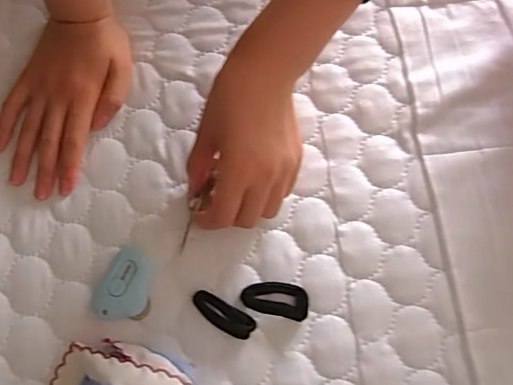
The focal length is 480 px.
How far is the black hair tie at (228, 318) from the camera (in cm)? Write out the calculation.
Opposite edges: (191, 297), (254, 331)
Real span ≈ 5.2 cm
Apparent span = √((254 − 191)² + (331 − 297)²) = 72 px
Distance from the camera = focal length × real span ÷ apparent span = 480 × 5.2 ÷ 72 = 34.7 cm
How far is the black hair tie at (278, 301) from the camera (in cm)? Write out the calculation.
Opposite edges: (240, 293), (309, 308)
Real span ≈ 5.2 cm
Apparent span = √((309 − 240)² + (308 − 293)²) = 71 px
Distance from the camera = focal length × real span ÷ apparent span = 480 × 5.2 ÷ 71 = 35.2 cm
